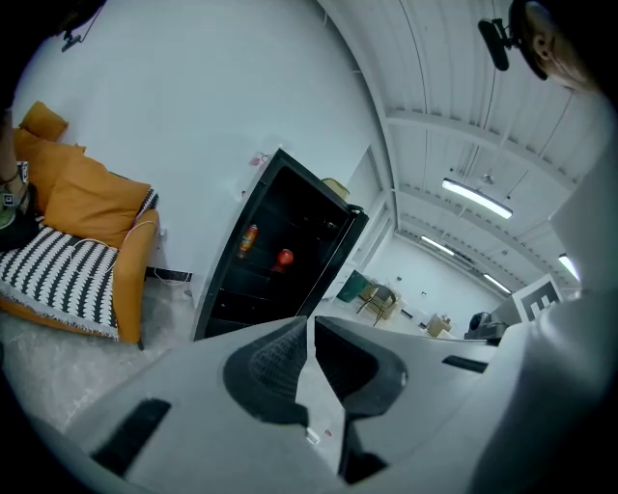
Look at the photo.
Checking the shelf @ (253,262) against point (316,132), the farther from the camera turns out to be point (316,132).
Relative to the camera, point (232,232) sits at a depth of thirty-eight centimetres.
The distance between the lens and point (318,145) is one hundred twenty-one centimetres.
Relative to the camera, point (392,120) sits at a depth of one hundred thirty-nine centimetres.
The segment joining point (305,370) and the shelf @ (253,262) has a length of eighty-eight centimetres.
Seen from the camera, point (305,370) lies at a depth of eighty-seven centimetres.
